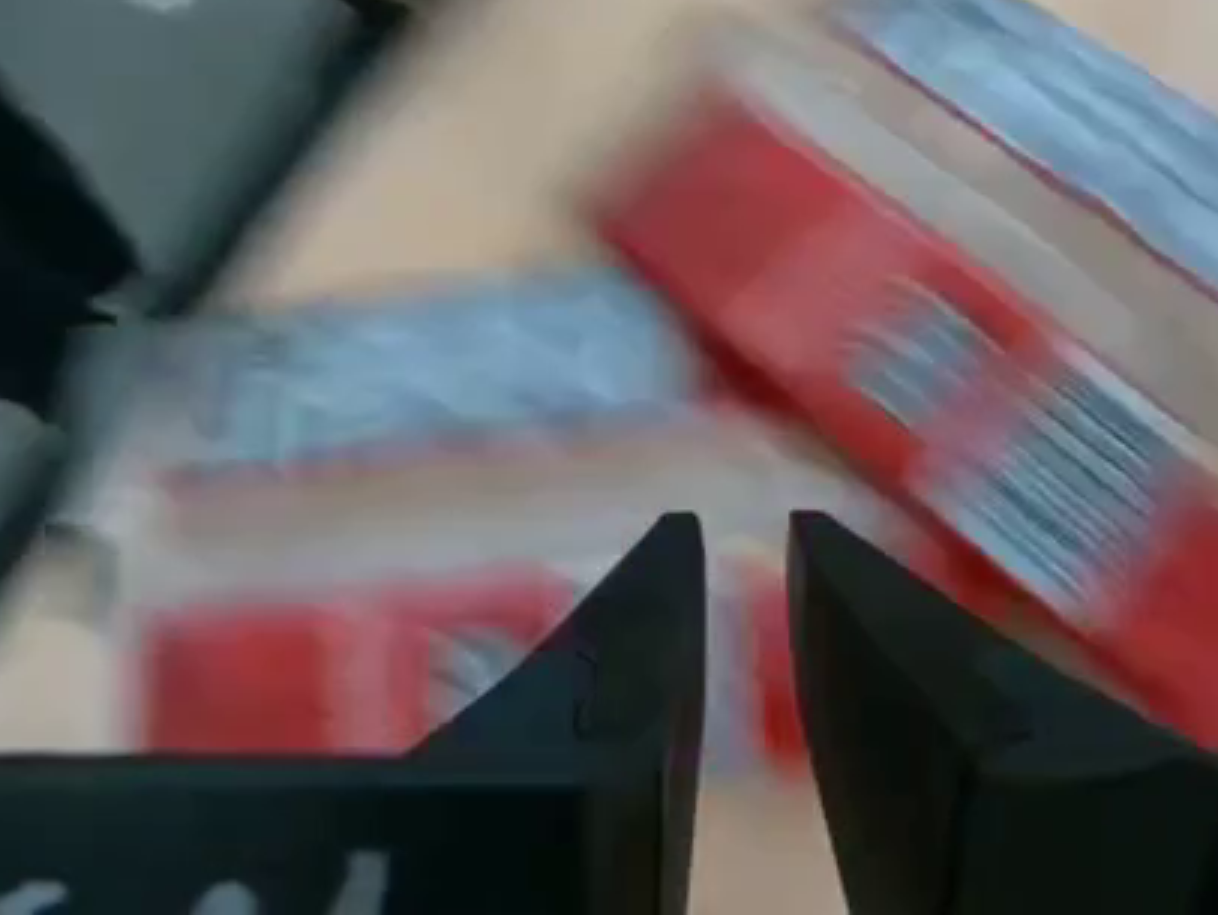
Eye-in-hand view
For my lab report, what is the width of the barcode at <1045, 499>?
My estimate is 2.6 cm.
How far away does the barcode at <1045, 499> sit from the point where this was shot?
Around 15.9 cm.
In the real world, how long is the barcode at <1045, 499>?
3.7 cm, roughly.
